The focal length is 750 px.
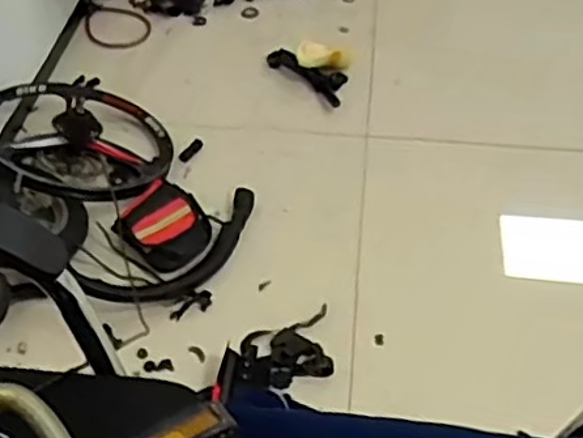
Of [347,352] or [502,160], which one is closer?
[347,352]

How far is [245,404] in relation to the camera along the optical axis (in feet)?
1.99

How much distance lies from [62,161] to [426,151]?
76.9 cm

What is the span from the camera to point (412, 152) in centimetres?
167.9

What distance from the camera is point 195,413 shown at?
416 millimetres

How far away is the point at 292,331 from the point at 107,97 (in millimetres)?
742

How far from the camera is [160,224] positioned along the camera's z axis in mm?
1368

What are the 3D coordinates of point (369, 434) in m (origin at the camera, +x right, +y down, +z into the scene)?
(0.057, 0.163, 0.584)

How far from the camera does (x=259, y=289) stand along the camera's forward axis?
4.407ft

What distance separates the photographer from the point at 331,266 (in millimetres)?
1415

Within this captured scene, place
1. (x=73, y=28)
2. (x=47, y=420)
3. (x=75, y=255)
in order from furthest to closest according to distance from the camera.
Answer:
1. (x=73, y=28)
2. (x=75, y=255)
3. (x=47, y=420)

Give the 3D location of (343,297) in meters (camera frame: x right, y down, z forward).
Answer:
(0.088, 0.141, 1.376)

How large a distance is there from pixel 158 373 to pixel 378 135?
29.60 inches

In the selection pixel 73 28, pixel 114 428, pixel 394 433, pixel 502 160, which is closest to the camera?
pixel 394 433

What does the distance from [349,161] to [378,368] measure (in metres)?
0.59

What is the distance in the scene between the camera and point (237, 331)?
1.29 m

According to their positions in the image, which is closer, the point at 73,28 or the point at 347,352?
the point at 347,352

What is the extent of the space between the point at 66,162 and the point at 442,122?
80.3 centimetres

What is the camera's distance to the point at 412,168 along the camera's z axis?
1.72 metres

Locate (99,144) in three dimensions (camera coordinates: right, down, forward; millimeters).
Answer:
(-391, -153, 1493)

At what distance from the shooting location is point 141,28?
6.376 feet

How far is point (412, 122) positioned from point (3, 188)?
87.6cm

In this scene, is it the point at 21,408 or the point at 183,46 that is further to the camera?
the point at 183,46
